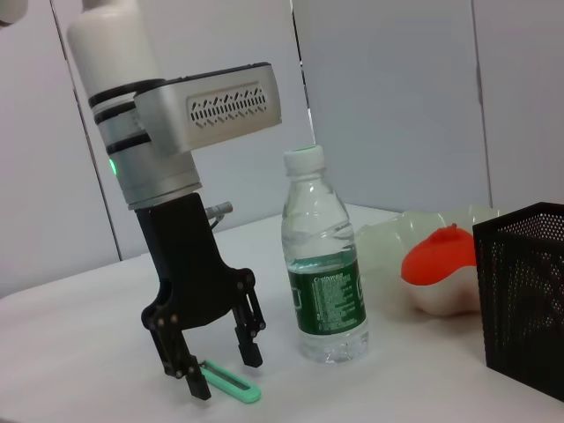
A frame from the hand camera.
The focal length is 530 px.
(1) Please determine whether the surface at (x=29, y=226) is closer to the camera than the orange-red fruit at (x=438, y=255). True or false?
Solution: false
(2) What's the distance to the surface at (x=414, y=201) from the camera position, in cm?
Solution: The surface at (x=414, y=201) sits about 83.3 cm away.
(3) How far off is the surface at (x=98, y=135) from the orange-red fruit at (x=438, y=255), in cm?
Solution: Straight line: 60.6 cm.
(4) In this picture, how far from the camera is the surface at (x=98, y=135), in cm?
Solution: It's about 86.3 cm away.
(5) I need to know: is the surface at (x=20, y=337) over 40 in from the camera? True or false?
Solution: false
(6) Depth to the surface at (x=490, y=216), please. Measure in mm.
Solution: Estimated at 599 mm.
